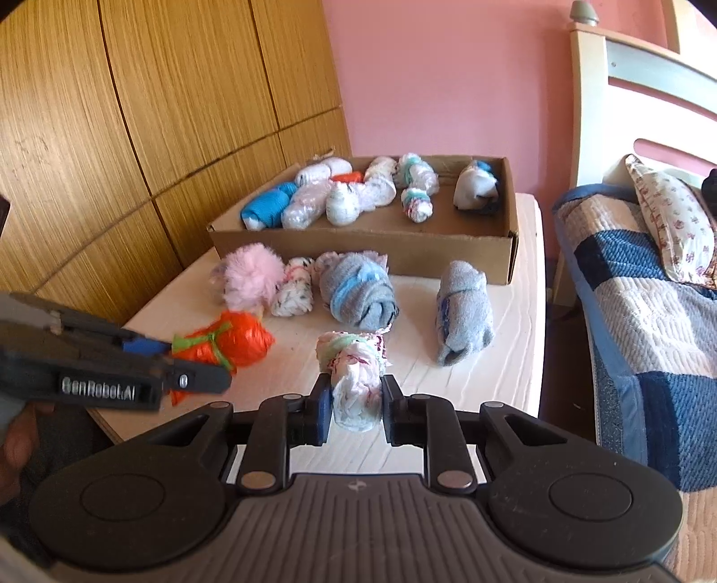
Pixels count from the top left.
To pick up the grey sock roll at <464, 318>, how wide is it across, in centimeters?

About 3.5 centimeters, judging by the image.

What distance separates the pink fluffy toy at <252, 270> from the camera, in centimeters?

Depth: 26.3 centimeters.

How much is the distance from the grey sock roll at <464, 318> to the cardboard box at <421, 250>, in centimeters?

About 8.9 centimeters, straight-line.

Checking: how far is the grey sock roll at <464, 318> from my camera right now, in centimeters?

About 19.0 centimeters from the camera.

